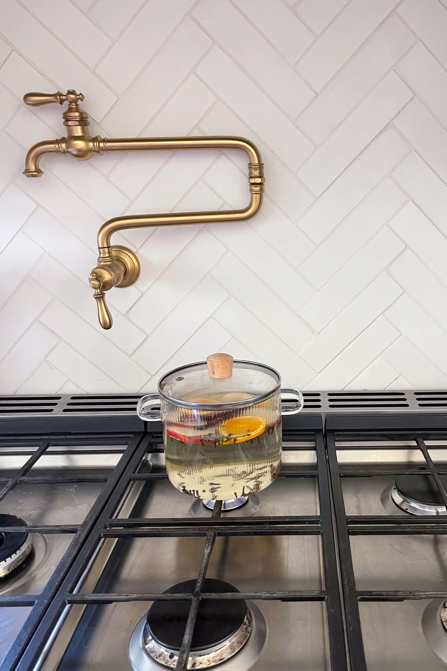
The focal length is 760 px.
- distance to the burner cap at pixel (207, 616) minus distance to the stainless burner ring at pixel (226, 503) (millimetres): -217
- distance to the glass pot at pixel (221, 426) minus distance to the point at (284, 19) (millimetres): -187
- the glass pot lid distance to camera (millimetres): 1028
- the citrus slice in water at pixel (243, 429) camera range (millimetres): 954
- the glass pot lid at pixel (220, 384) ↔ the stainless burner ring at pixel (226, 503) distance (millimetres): 185
